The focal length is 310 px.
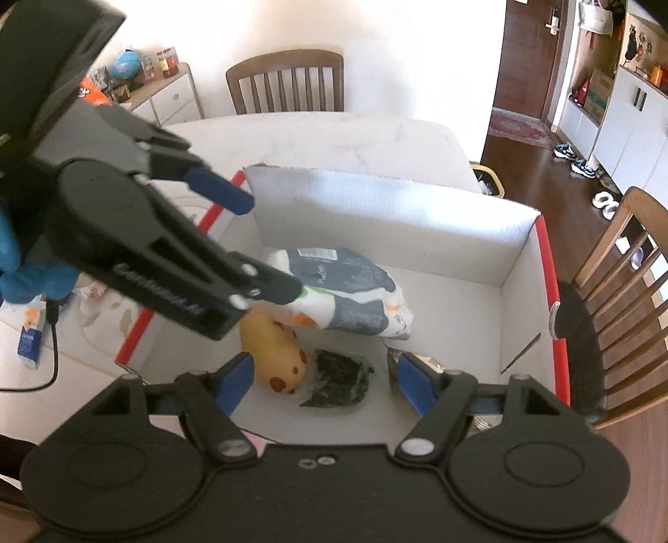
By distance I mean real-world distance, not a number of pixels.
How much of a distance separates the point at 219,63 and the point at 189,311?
1374 millimetres

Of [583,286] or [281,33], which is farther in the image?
[281,33]

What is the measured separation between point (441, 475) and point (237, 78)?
1.275 m

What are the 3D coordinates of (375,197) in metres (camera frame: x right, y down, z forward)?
(0.042, -0.076, 0.259)

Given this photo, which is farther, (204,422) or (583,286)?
(583,286)

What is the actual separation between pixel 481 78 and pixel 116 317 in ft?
4.350

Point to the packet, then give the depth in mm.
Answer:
(347,288), 236 mm

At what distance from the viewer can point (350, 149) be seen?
1.560 ft

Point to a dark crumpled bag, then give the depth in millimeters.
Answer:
[340, 382], 231 millimeters

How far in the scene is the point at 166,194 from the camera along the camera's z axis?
0.453 metres

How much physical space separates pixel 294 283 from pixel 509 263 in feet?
0.721

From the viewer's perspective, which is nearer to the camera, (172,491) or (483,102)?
(172,491)

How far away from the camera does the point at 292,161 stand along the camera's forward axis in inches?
18.33

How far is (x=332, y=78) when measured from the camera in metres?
0.981

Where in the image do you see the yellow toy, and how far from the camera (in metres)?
(278, 353), 0.226 metres

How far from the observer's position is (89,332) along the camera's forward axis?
30.5 centimetres

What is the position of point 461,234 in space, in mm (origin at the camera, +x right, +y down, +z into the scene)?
(121, -46, 259)

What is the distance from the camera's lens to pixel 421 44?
0.847 meters

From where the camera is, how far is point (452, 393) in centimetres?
7.8

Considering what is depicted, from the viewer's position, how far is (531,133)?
1960mm
